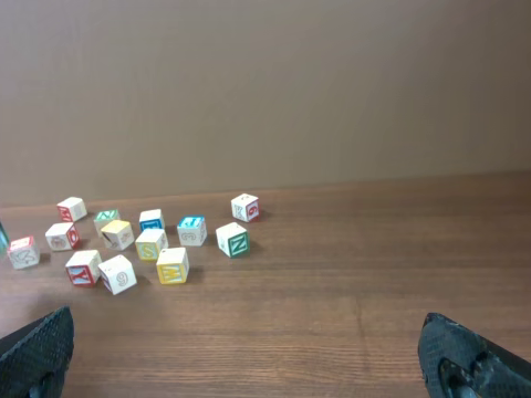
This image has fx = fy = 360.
how far till the fingertips are even with the yellow-faced cube at (173, 263)
In inches, please. Round it. Leave out the unit.
11
Exercise: find the lateral displacement from the fingertips to the yellow-faced cube at (173, 263). In inches, please. Round it.
3 left
fingertips to the topmost cube at (246, 203), forward component along the gripper's pointing direction only, in inches? Round it. Leave out the unit.
16
